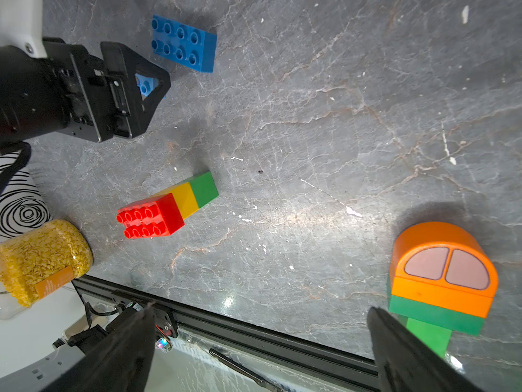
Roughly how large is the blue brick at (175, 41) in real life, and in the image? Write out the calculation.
True size ≈ 6.6 cm
Endpoints: (152, 34), (214, 55)
Size in pixels = √((214 − 152)² + (55 − 34)²) = 65 px
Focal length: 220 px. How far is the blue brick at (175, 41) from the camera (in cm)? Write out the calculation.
Distance from the camera = focal length × true size ÷ size in pixels = 220 × 6.6 ÷ 65 = 22.3 cm
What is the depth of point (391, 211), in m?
0.202
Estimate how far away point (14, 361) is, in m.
0.541
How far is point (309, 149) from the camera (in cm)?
21.4
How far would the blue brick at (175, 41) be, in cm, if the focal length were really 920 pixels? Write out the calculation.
Distance from the camera = focal length × true size ÷ size in pixels = 920 × 6.6 ÷ 65 = 93.4 cm
